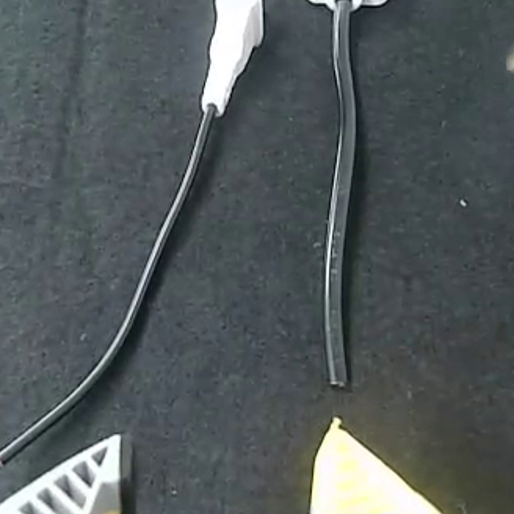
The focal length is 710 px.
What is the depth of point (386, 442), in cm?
17.9
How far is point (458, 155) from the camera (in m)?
0.211
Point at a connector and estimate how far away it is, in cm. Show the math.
Pixel: (237, 33)
Endpoints: (212, 39), (256, 45)
Span in pixels = √((256 - 212)² + (45 - 39)²) = 44 px
True span ≈ 1.5 cm
Depth = focal length · true span / span in pixels = 710 · 1.5 / 44 = 24.2 cm
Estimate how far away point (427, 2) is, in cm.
23.8
